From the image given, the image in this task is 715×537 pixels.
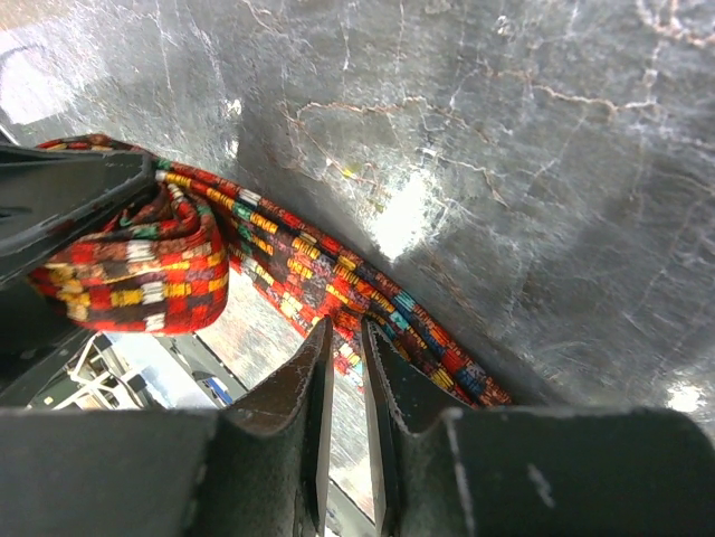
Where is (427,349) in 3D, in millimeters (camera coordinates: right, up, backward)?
(21, -24, -129)

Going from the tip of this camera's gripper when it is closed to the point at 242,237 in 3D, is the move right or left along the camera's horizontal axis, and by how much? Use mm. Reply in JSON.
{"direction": "left", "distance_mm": 37}

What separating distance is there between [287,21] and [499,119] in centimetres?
5.7

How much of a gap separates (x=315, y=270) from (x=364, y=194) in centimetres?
3.3

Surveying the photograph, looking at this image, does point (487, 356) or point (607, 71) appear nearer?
point (607, 71)

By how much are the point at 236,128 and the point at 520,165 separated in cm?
9.5

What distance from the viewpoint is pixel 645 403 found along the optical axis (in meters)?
0.095

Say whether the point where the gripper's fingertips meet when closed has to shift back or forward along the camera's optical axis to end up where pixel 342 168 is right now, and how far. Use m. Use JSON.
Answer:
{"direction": "back", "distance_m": 0.031}

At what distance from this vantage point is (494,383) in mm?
123

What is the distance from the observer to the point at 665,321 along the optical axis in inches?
3.20

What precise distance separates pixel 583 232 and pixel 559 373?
41mm

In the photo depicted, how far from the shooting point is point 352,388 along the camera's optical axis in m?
0.196

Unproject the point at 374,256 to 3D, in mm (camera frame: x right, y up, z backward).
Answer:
(6, 4, -131)

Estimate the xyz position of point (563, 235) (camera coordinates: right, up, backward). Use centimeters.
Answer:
(4.1, 0.7, -8.5)

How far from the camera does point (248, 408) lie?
0.076 metres

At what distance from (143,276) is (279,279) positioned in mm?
44

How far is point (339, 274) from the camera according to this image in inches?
5.26

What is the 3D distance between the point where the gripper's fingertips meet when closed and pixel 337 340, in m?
0.011

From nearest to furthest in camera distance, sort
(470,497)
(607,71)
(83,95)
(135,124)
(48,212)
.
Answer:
(470,497), (607,71), (48,212), (135,124), (83,95)

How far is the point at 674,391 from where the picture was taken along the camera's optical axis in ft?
0.289

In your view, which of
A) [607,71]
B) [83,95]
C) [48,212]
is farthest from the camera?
[83,95]

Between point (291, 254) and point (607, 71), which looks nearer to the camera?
point (607, 71)

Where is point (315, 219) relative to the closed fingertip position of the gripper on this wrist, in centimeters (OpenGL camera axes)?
(-1.1, 3.7, 0.8)

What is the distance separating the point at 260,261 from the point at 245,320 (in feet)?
0.321

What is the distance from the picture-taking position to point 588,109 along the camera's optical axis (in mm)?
70

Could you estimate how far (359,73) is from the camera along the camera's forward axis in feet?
0.318

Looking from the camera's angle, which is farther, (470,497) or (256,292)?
(256,292)
